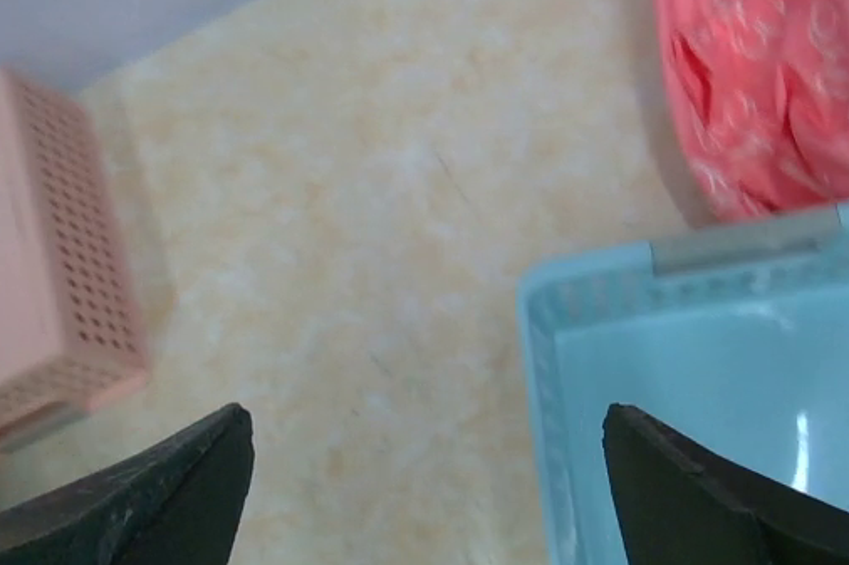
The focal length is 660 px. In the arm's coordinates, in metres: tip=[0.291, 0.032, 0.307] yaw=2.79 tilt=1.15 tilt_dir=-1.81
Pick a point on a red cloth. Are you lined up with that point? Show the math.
Red cloth: at (822, 42)
Spot straight below the gripper: (546, 471)
Error right in the image ~ 0.178 m
Error up in the image ~ 0.242 m
Image right, in the arm's axes = (cos(yaw), sin(yaw)) = (cos(2.79), sin(2.79)) = (-0.939, 0.344)
Image up, in the arm's axes = (-sin(yaw), cos(yaw)) = (-0.344, -0.939)
Move = error right * image right + error up * image up = 0.178 * (-0.939, 0.344) + 0.242 * (-0.344, -0.939) = (-0.250, -0.166) m
Goal = tip + move = (0.291, 0.032) + (-0.250, -0.166) = (0.041, -0.134) m
Distance to move = sqrt((-0.250)**2 + (-0.166)**2) = 0.300 m
Lined up (within 0.02 m)? 0.300 >= 0.02, so no
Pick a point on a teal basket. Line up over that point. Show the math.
Teal basket: at (807, 344)
Spot straight below the gripper: (546, 471)
Error right in the image ~ 0.150 m
Error up in the image ~ 0.064 m
Image right, in the arm's axes = (cos(yaw), sin(yaw)) = (cos(2.79), sin(2.79)) = (-0.939, 0.344)
Image up, in the arm's axes = (-sin(yaw), cos(yaw)) = (-0.344, -0.939)
Move = error right * image right + error up * image up = 0.150 * (-0.939, 0.344) + 0.064 * (-0.344, -0.939) = (-0.163, -0.008) m
Goal = tip + move = (0.291, 0.032) + (-0.163, -0.008) = (0.128, 0.024) m
Distance to move = sqrt((-0.163)**2 + (-0.008)**2) = 0.163 m
Already lined up (within 0.02 m)? 0.163 >= 0.02, so no
